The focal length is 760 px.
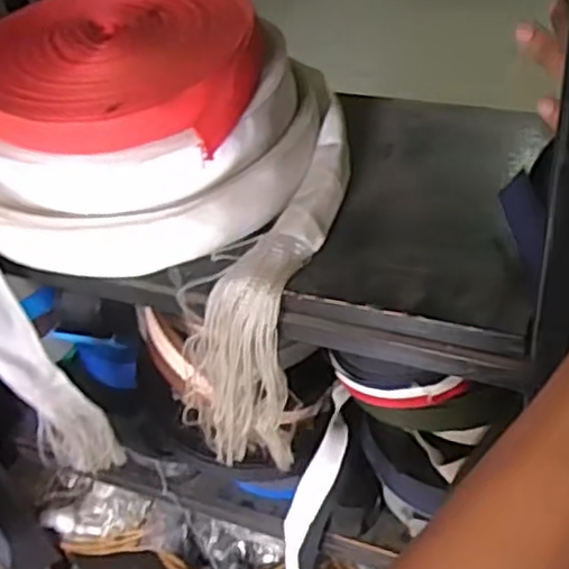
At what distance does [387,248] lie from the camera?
474mm

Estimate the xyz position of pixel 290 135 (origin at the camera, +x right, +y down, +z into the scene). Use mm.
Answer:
(5, -99, 508)

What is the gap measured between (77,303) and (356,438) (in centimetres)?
25.8

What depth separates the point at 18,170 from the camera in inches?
18.33

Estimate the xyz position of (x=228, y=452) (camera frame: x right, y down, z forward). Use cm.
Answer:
(-3.8, 11.8, 53.7)

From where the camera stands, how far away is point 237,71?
18.08 inches

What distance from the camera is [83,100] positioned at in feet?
1.461

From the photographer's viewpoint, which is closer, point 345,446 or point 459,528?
point 459,528

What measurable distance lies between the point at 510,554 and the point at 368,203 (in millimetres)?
296

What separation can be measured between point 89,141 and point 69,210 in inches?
1.86

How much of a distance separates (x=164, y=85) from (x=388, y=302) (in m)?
0.182

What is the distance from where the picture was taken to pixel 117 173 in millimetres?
449

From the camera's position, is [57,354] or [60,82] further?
[57,354]

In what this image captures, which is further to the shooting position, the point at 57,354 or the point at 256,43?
the point at 57,354

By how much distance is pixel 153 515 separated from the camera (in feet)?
2.775

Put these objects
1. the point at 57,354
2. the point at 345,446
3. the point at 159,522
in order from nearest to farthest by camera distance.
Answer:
the point at 345,446 → the point at 57,354 → the point at 159,522

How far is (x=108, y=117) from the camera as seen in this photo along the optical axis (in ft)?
1.428

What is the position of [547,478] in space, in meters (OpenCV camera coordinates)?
(0.088, 0.065, 0.249)

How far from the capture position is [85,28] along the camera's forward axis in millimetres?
507

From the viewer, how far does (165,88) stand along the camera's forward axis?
45.1cm

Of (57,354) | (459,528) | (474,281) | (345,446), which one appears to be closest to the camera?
(459,528)

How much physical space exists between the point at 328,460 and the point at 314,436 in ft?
0.073

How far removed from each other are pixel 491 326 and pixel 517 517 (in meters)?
0.173
